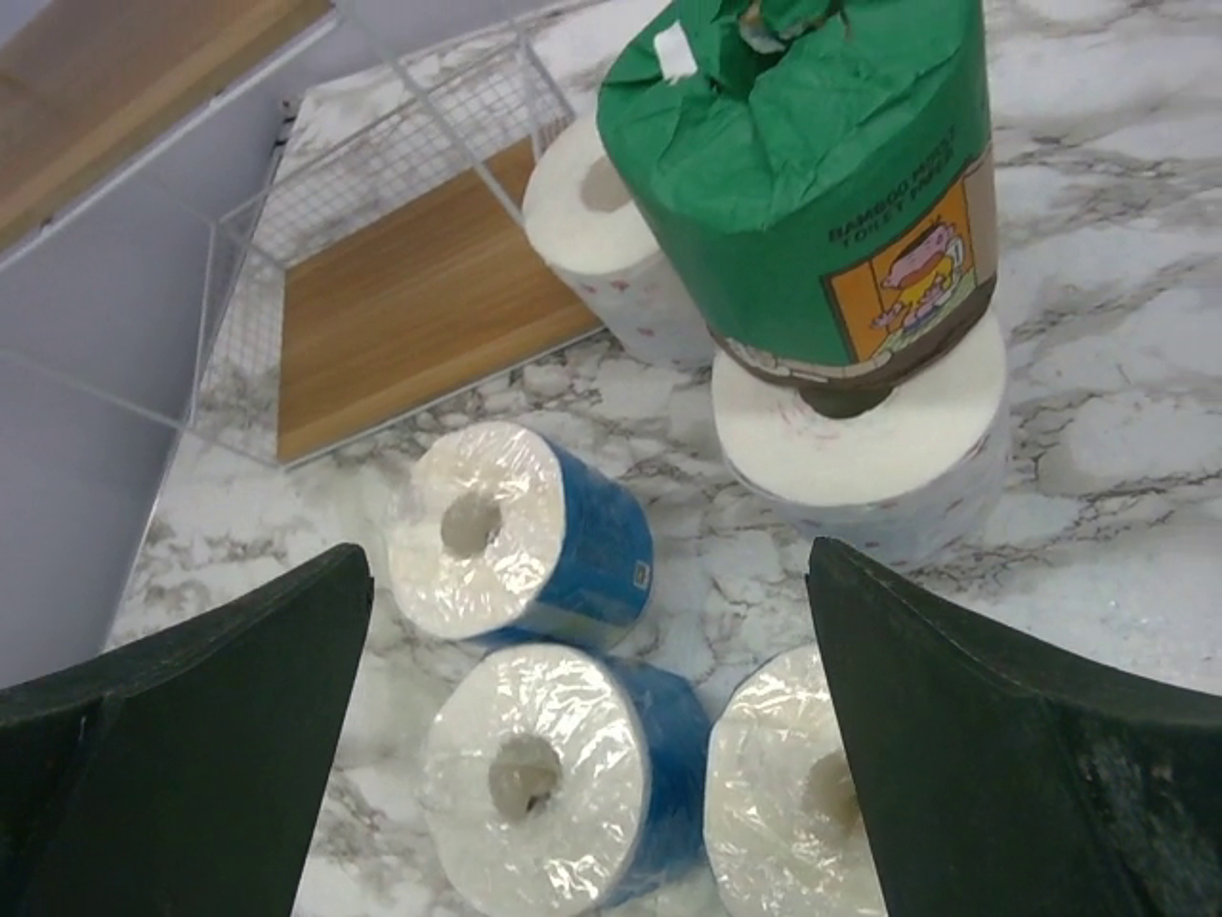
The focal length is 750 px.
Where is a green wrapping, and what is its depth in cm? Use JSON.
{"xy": [808, 180], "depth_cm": 18.7}
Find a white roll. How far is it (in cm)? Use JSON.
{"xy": [587, 228], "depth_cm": 37.6}
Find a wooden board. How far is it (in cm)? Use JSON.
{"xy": [434, 297], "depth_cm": 56.2}
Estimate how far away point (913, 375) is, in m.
0.275
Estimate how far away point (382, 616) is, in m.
0.502
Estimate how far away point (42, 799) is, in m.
0.064
